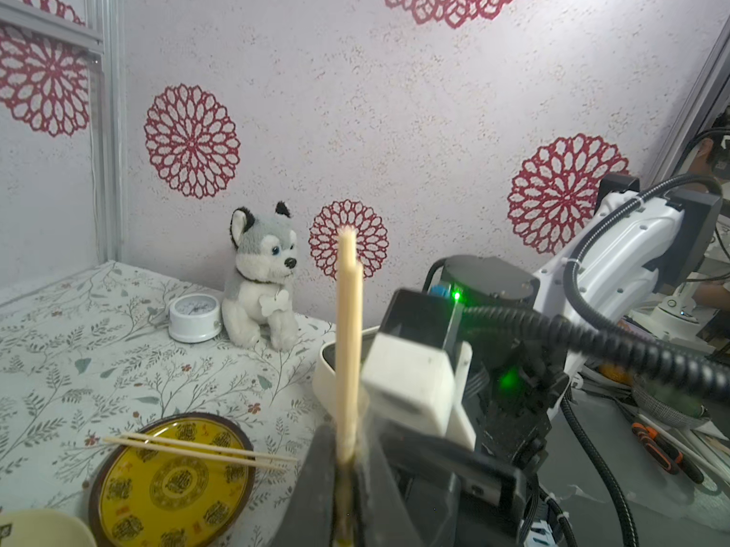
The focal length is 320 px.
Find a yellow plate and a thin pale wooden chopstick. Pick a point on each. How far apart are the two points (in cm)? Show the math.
Yellow plate: pixel (166, 500), depth ≈ 32.9 cm
Thin pale wooden chopstick: pixel (109, 438), depth ≈ 34.8 cm
Offset across the image ≈ 8.8 cm
Depth offset = 34.8 - 32.9 = 1.9 cm
Total distance = sqrt(offset across the image^2 + depth offset^2) = sqrt(8.8^2 + 1.9^2) = 9.0 cm
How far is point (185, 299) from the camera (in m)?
0.579
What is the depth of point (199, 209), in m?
0.702
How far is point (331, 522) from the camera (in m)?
0.061
